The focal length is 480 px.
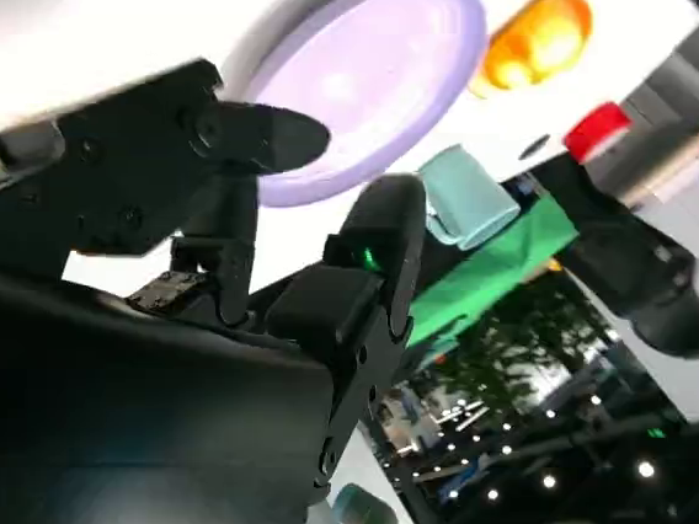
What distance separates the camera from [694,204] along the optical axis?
207.1cm

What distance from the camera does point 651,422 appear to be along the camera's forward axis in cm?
415.8

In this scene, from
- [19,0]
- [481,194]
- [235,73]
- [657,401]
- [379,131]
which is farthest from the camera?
[657,401]

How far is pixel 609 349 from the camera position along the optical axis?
4.270 meters

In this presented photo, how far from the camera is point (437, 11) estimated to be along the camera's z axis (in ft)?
0.969

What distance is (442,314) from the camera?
105.5 cm

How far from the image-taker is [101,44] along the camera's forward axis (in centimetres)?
19.8

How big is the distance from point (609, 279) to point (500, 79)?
128.5 centimetres

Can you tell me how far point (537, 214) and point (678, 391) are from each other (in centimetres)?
207.8

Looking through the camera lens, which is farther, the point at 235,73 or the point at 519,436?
the point at 519,436

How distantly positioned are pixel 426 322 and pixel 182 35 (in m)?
0.890

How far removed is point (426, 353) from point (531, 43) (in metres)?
1.193

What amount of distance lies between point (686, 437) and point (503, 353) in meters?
1.521

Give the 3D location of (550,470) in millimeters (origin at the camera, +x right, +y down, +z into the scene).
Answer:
(1839, 1913, 4431)

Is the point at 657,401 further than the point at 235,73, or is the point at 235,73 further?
the point at 657,401

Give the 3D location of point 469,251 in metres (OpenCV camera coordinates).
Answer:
(0.268, -0.024, 1.086)

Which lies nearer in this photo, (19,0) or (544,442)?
(19,0)

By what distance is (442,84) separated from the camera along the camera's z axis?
1.193ft

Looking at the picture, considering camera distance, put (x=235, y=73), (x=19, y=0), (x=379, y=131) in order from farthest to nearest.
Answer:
1. (x=379, y=131)
2. (x=235, y=73)
3. (x=19, y=0)

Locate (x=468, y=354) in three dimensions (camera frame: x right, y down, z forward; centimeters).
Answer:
(111.3, 87.4, 455.7)

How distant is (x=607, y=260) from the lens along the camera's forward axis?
1.484m

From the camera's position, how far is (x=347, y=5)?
22.9 cm

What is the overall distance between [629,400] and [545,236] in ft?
12.696
